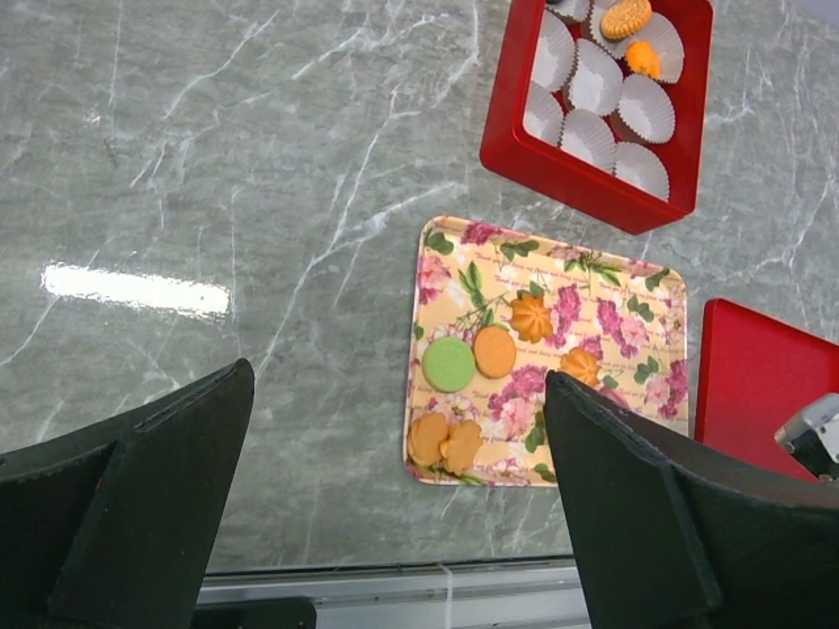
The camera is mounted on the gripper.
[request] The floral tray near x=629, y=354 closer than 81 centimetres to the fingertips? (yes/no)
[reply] yes
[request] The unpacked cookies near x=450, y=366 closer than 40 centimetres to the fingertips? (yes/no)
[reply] yes
